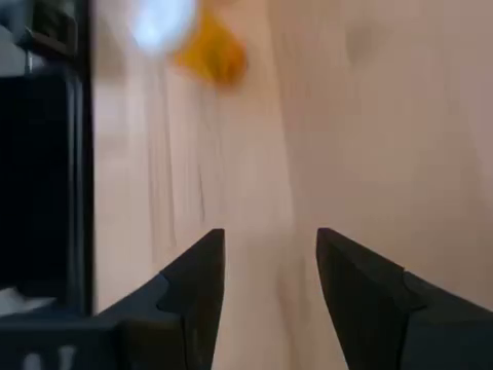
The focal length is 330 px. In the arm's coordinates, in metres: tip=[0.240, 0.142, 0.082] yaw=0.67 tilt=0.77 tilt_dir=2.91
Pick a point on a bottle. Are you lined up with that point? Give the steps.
Bottle: at (181, 34)
Going straight down, the gripper lands at: (343, 249)
Offset right in the image ≈ -0.062 m
Offset up in the image ≈ 0.112 m
Image right, in the arm's axes = (cos(yaw), sin(yaw)) = (cos(0.67), sin(0.67)) = (0.784, 0.621)
Image up, in the arm's axes = (-sin(yaw), cos(yaw)) = (-0.621, 0.784)
Move = offset right · image right + offset up · image up = -0.062 · (0.784, 0.621) + 0.112 · (-0.621, 0.784) = (-0.118, 0.049) m
New position = tip + move = (0.240, 0.142) + (-0.118, 0.049) = (0.122, 0.191) m
Distance to move = √((-0.118)² + 0.049²) = 0.128 m
Lined up (within 0.02 m)? 0.128 ≥ 0.02, so no
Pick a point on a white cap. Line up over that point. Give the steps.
White cap: at (165, 22)
Going straight down, the gripper lands at: (343, 249)
Offset right in the image ≈ -0.073 m
Offset up in the image ≈ 0.123 m
Image right, in the arm's axes = (cos(yaw), sin(yaw)) = (cos(0.67), sin(0.67)) = (0.784, 0.621)
Image up, in the arm's axes = (-sin(yaw), cos(yaw)) = (-0.621, 0.784)
Move = offset right · image right + offset up · image up = -0.073 · (0.784, 0.621) + 0.123 · (-0.621, 0.784) = (-0.134, 0.051) m
New position = tip + move = (0.240, 0.142) + (-0.134, 0.051) = (0.106, 0.193) m
Distance to move = √((-0.134)² + 0.051²) = 0.143 m
Already lined up (within 0.02 m)? 0.143 ≥ 0.02, so no
